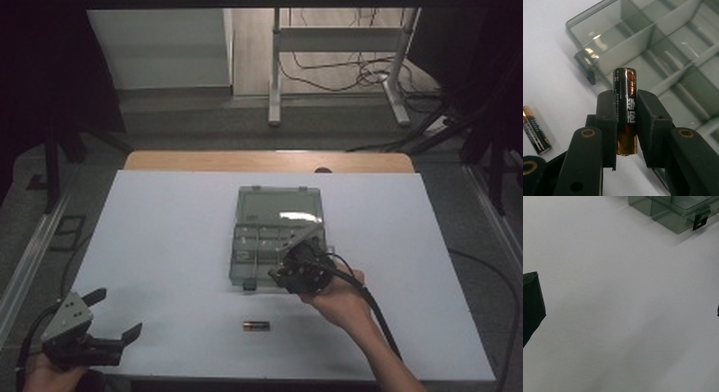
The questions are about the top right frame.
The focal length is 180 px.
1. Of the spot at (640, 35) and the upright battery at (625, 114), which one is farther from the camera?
Farther: the spot at (640, 35)
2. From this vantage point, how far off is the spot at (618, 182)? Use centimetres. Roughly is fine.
That's 16 cm.
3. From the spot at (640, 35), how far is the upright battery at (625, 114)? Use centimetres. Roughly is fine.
They're about 9 cm apart.
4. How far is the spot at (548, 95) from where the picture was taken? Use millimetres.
Roughly 182 mm.
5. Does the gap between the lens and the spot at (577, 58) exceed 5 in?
Yes
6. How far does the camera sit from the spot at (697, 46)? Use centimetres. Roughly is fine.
Depth: 20 cm.
